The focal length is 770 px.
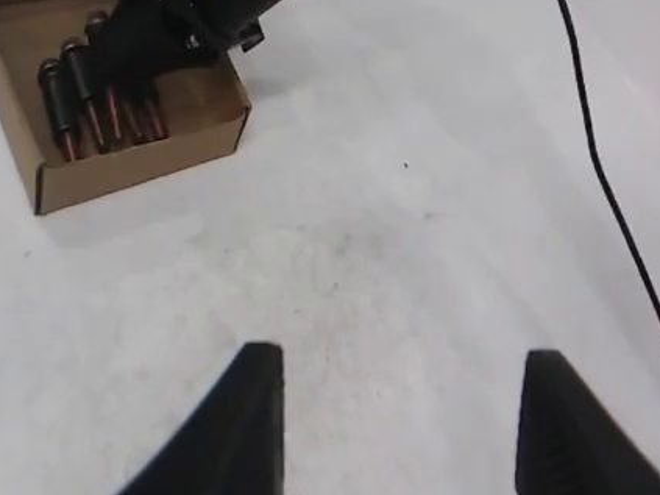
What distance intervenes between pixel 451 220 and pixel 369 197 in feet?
0.207

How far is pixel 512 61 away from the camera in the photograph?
0.669 metres

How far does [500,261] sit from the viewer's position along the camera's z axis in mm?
538

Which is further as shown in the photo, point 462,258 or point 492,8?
point 492,8

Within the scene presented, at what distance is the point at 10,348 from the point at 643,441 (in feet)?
1.228

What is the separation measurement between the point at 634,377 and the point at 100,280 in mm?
347

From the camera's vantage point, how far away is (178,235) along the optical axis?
46.8 cm

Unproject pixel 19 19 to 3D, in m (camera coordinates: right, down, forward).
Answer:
(-0.198, -0.147, 0.507)

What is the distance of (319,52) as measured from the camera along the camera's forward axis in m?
0.592

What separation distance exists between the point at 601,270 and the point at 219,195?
0.934 feet

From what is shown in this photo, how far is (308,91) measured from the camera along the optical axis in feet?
1.857

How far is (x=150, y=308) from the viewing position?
1.434ft

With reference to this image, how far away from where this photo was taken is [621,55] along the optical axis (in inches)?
27.61

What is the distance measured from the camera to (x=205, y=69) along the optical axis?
20.17 inches

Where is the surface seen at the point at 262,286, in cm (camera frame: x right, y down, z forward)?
(-3.9, 2.3, 46.7)

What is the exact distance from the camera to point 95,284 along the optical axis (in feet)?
1.430

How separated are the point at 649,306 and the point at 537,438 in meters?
0.500

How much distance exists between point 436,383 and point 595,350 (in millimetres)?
128

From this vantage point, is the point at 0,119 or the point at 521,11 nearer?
the point at 0,119

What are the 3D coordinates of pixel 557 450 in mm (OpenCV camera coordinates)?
(28, 25, 96)

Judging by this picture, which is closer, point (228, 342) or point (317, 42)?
point (228, 342)
